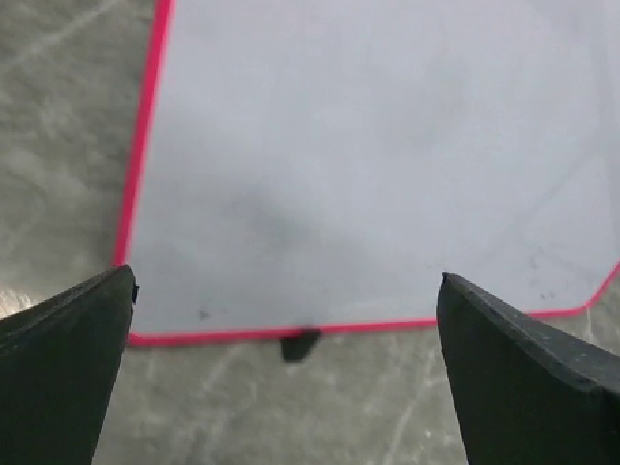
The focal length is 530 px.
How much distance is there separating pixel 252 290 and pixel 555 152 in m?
0.21

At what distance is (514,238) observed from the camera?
377mm

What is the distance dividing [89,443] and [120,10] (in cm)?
31.8

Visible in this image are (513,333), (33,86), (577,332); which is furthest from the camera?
(577,332)

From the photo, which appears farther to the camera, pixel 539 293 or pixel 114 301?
pixel 539 293

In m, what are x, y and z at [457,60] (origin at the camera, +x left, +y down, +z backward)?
(-0.075, -0.087, -0.268)

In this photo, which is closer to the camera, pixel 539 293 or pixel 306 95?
pixel 306 95

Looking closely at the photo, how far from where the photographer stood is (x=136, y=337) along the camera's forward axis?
288 millimetres

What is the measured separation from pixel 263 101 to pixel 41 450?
0.17 meters

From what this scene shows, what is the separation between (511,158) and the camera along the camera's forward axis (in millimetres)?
327

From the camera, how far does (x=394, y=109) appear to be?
0.888 feet

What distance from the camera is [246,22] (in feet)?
0.70

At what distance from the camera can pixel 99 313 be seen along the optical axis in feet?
0.41

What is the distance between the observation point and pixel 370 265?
33.3cm

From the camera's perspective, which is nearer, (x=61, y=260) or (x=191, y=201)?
(x=191, y=201)

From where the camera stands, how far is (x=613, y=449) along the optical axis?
0.220 ft

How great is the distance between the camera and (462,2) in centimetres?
25.0

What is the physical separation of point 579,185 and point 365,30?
21.9 centimetres

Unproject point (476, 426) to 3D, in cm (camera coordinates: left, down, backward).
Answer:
(-3.7, 4.3, -12.0)

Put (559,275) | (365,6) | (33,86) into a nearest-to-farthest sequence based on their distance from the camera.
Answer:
1. (365,6)
2. (33,86)
3. (559,275)

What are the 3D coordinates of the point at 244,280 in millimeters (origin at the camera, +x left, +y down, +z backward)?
(37, 27, -297)

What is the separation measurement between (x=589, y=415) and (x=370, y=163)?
221mm

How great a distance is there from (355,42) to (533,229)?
214 mm
